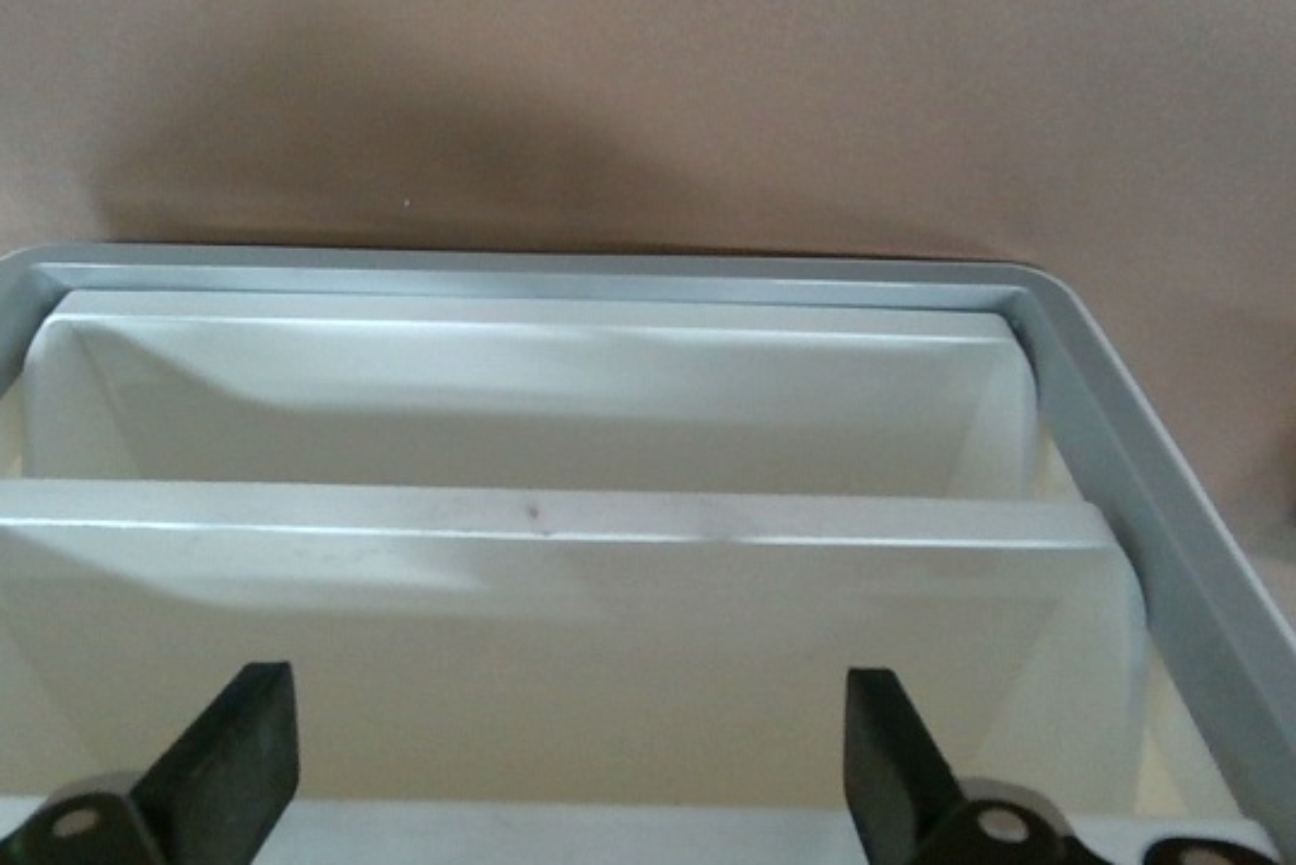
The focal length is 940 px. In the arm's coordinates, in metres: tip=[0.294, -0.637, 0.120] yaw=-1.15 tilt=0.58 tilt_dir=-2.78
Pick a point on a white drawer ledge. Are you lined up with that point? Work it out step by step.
White drawer ledge: at (502, 514)
Where the gripper would land: (583, 572)
Offset right in the picture ≈ -0.017 m
Offset up in the picture ≈ 0.010 m
Picture right, in the arm's axes = (cos(yaw), sin(yaw)) = (cos(-1.15), sin(-1.15)) = (0.408, -0.913)
Picture up, in the arm's axes = (-sin(yaw), cos(yaw)) = (0.913, 0.408)
Move = offset right × picture right + offset up × picture up = -0.017 × (0.408, -0.913) + 0.010 × (0.913, 0.408) = (0.002, 0.020) m
New position = tip + move = (0.294, -0.637) + (0.002, 0.020) = (0.296, -0.617) m
Distance to move = √(0.002² + 0.020²) = 0.02010 m
Lined up (within 0.02 m)? 0.02010 ≥ 0.02, so no
